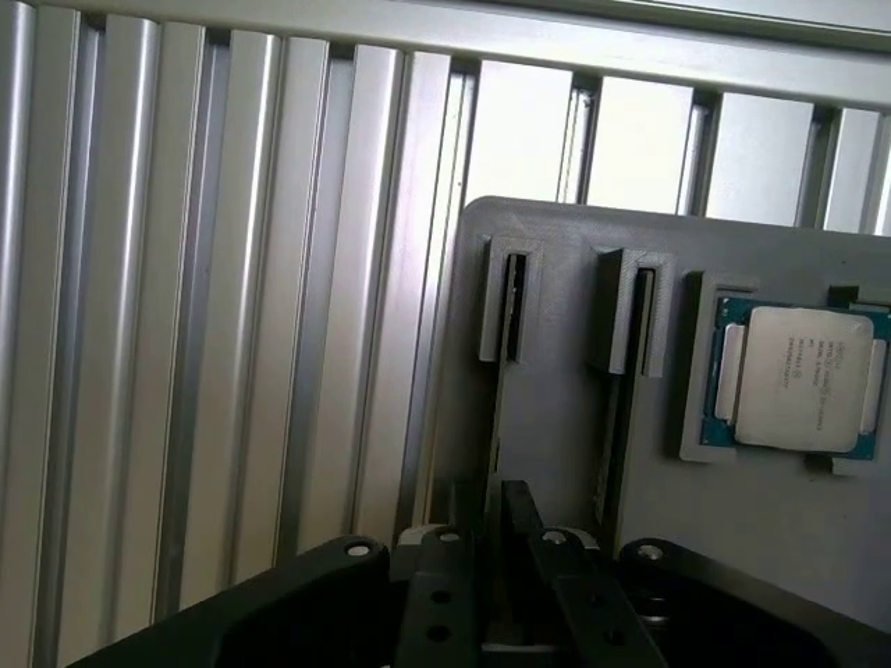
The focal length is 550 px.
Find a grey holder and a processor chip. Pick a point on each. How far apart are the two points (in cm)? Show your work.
Grey holder: at (557, 416), depth ≈ 17.6 cm
Processor chip: at (799, 380), depth ≈ 16.1 cm
Offset across the image ≈ 7.0 cm
Depth offset = 17.6 − 16.1 = 1.5 cm
Distance = √(offset across the image² + depth offset²) = √(7.0² + 1.5²) = 7.2 cm
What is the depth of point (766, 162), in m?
0.178
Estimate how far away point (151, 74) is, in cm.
17.6
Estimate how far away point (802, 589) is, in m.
0.179
